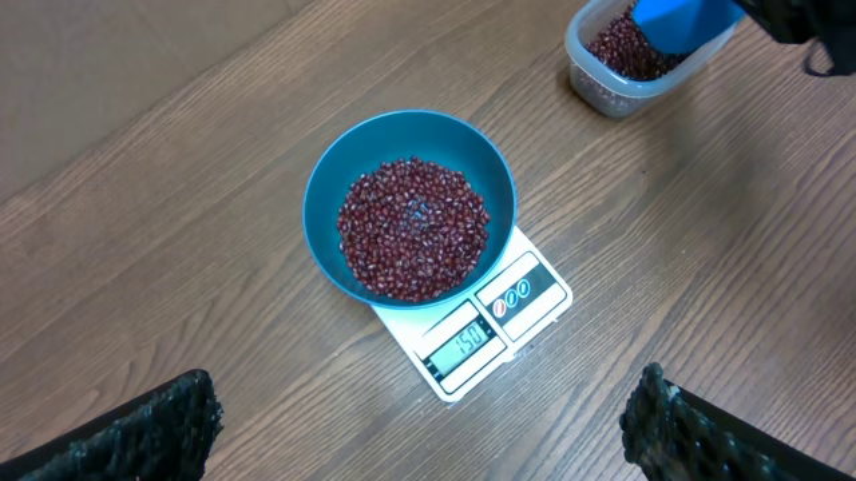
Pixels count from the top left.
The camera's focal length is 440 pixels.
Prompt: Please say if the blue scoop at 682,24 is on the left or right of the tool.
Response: Hmm, right.

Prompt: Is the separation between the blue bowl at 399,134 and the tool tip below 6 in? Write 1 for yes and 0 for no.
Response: 0

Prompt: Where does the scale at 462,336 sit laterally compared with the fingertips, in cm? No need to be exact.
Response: About 3 cm to the right, I think.

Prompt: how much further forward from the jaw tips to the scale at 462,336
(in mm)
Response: About 241 mm, forward only.

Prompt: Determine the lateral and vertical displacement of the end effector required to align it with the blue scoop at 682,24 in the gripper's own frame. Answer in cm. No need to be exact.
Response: It's 21 cm to the right and 8 cm up in the gripper's frame.

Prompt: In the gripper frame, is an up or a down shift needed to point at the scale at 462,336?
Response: To aim directly at the scale at 462,336, the end effector must shift, in its own frame, down.

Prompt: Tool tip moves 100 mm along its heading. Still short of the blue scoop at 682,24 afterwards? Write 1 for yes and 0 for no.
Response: 1

